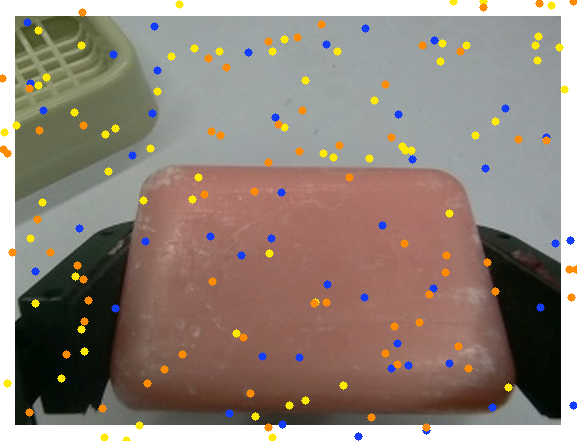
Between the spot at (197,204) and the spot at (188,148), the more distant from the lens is the spot at (188,148).
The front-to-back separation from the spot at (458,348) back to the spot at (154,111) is 4 inches.
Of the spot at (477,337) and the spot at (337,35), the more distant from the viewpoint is the spot at (337,35).
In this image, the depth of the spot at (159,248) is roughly 3 inches.
